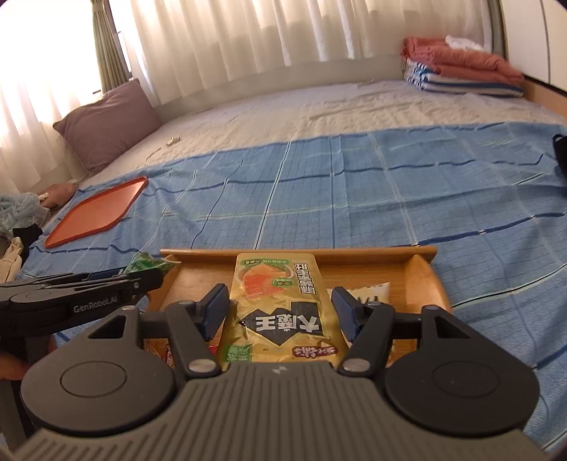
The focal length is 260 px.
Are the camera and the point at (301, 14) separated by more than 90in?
no
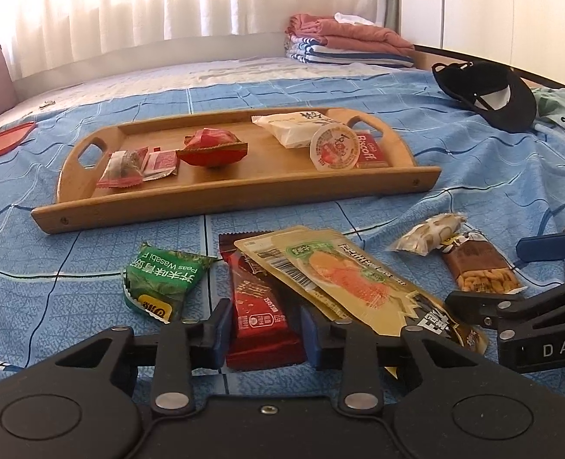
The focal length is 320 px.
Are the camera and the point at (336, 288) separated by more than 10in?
no
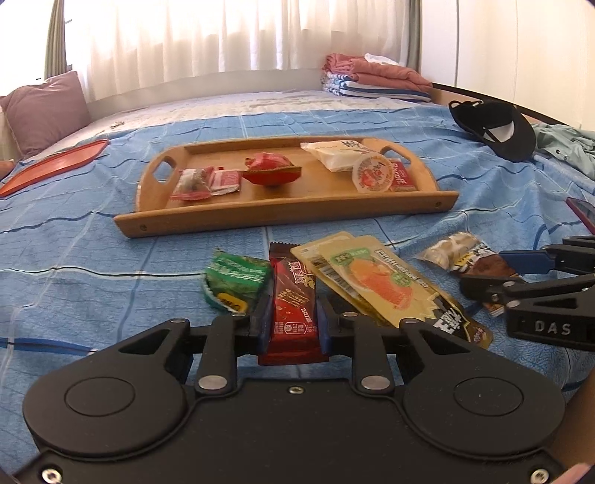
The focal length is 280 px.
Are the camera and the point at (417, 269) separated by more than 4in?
yes
